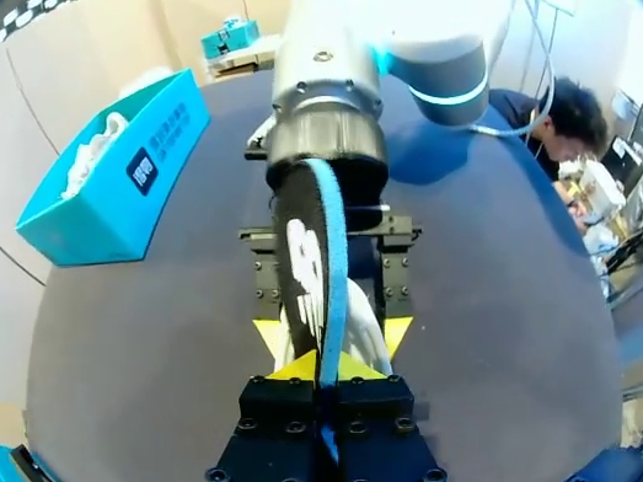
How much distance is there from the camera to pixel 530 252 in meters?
0.245

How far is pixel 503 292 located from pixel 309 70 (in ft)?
0.915

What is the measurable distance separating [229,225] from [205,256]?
4.9cm

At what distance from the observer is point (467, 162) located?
1.115ft

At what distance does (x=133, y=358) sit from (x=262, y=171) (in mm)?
306

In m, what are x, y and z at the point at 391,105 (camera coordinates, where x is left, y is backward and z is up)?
(-0.136, -0.452, 0.270)

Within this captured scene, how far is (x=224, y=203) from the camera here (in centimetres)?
33.7

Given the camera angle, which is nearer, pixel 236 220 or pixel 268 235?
pixel 268 235

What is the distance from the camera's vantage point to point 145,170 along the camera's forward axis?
1.001 ft

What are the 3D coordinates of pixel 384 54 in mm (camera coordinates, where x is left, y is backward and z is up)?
(-59, -199, 180)

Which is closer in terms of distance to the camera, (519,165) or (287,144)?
(287,144)

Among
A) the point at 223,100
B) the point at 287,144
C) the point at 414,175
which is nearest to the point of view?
the point at 287,144

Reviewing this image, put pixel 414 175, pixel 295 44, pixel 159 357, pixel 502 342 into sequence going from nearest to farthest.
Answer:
pixel 295 44, pixel 502 342, pixel 159 357, pixel 414 175

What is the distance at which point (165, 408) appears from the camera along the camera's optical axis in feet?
0.621

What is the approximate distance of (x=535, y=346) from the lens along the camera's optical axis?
0.607ft

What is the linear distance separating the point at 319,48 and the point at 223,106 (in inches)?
18.58

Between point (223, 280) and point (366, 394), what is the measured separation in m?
0.230

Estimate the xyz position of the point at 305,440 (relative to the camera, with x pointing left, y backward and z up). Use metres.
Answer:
(0.005, -0.061, -0.059)

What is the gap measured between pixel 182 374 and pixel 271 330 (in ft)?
0.435

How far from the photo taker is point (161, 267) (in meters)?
0.289

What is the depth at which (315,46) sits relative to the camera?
168mm

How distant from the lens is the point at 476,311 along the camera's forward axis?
219 mm
